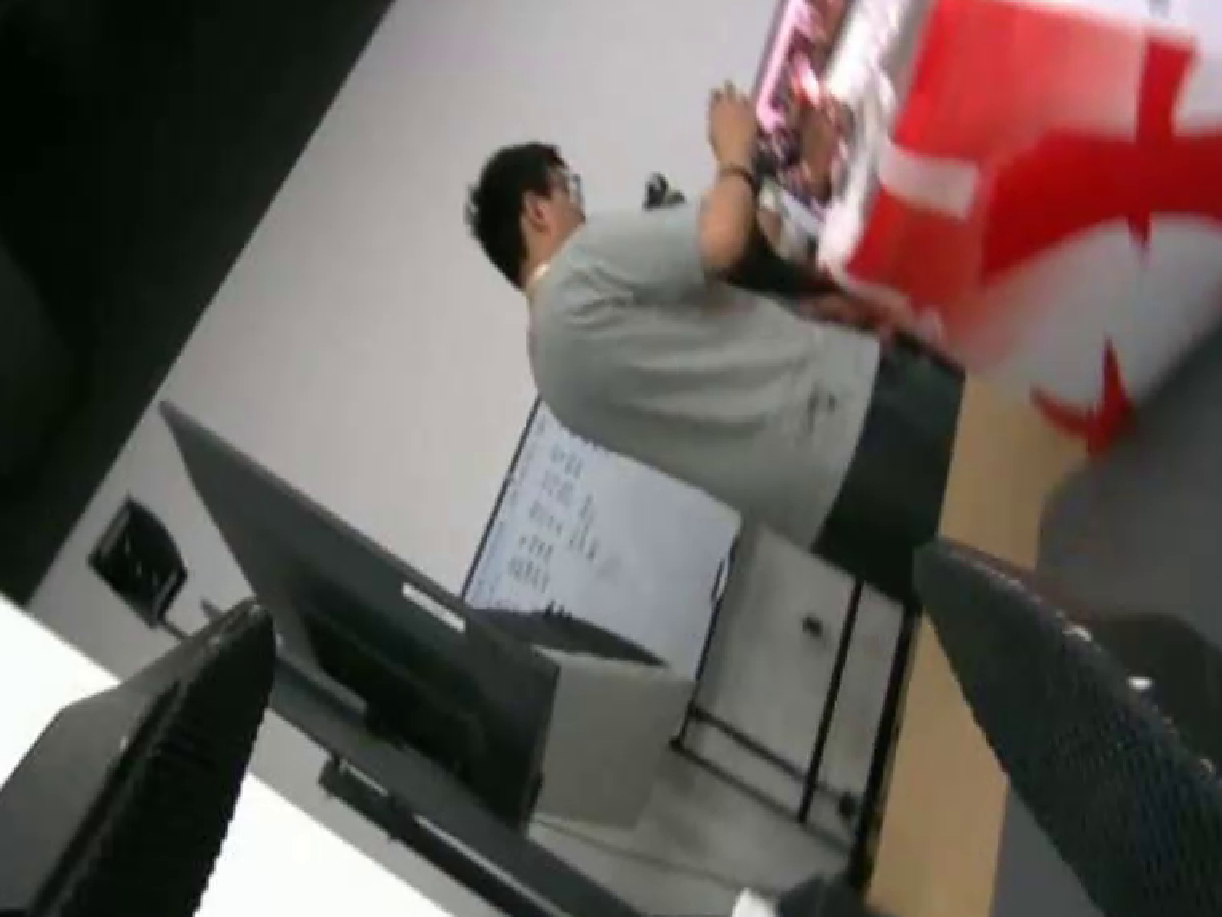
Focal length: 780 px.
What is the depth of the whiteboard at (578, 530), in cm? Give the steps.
True span ≈ 96.7 cm
Edge pixels: (498, 501), (721, 583)
Span in the image = √((721 - 498)² + (583 - 501)²) = 238 px
Distance from the camera = focal length × true span / span in the image = 780 × 96.7 / 238 = 316.9 cm
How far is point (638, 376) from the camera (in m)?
1.51
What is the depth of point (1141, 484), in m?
0.64
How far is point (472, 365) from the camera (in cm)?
357.6
